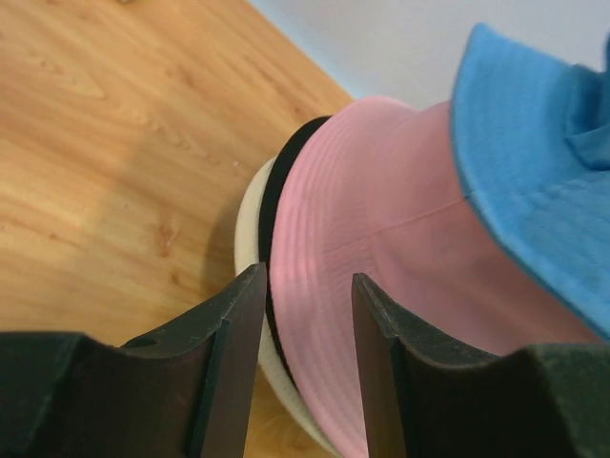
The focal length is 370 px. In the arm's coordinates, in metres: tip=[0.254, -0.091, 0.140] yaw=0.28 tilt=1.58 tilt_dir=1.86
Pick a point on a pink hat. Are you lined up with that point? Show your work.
Pink hat: at (374, 204)
Spot straight below the gripper: (162, 364)
Error right in the image ≈ 0.031 m
Error up in the image ≈ 0.053 m
Image right, in the arm's axes = (cos(yaw), sin(yaw)) = (cos(0.28), sin(0.28)) = (0.961, 0.276)
Image up, in the arm's axes = (-sin(yaw), cos(yaw)) = (-0.276, 0.961)
Move = error right · image right + error up · image up = 0.031 · (0.961, 0.276) + 0.053 · (-0.276, 0.961) = (0.015, 0.059) m
Target = tip + move = (0.254, -0.091) + (0.015, 0.059) = (0.269, -0.032) m
Length of the move = √(0.015² + 0.059²) = 0.061 m
Lined up (within 0.02 m)? 0.061 ≥ 0.02, so no
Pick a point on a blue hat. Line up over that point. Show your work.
Blue hat: at (530, 112)
Spot straight below the gripper: (162, 364)
Error right in the image ≈ 0.047 m
Error up in the image ≈ 0.065 m
Image right, in the arm's axes = (cos(yaw), sin(yaw)) = (cos(0.28), sin(0.28)) = (0.961, 0.276)
Image up, in the arm's axes = (-sin(yaw), cos(yaw)) = (-0.276, 0.961)
Move = error right · image right + error up · image up = 0.047 · (0.961, 0.276) + 0.065 · (-0.276, 0.961) = (0.027, 0.075) m
Target = tip + move = (0.254, -0.091) + (0.027, 0.075) = (0.281, -0.016) m
Length of the move = √(0.027² + 0.075²) = 0.080 m
Lined up before the move (within 0.02 m)? 0.080 ≥ 0.02, so no
